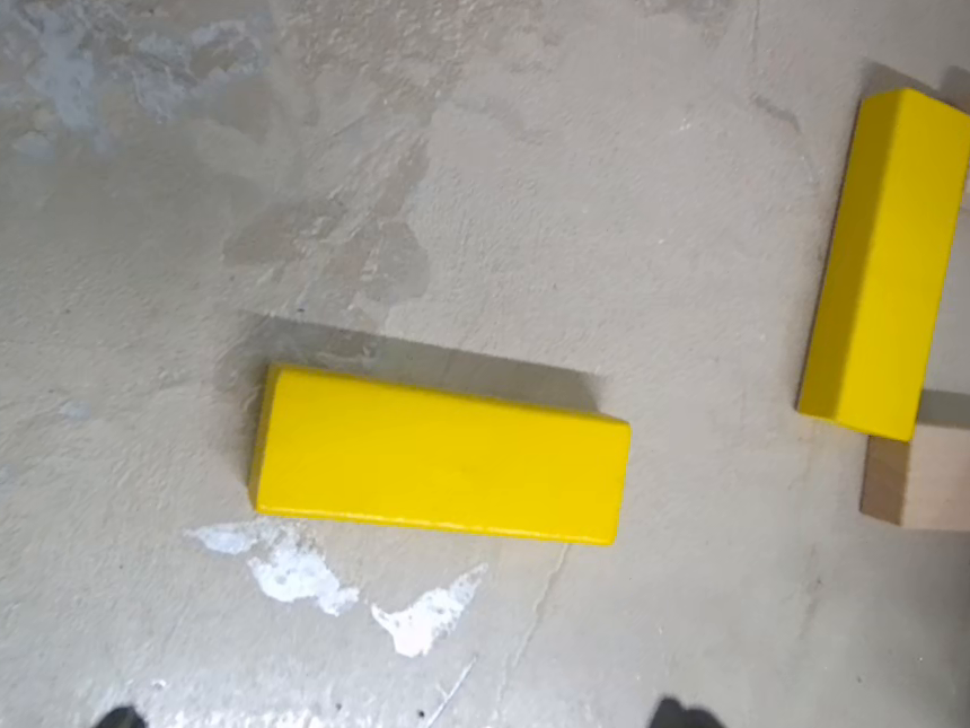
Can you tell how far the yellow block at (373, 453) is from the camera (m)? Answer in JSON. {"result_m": 0.171}
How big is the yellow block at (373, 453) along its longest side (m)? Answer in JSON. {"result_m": 0.091}
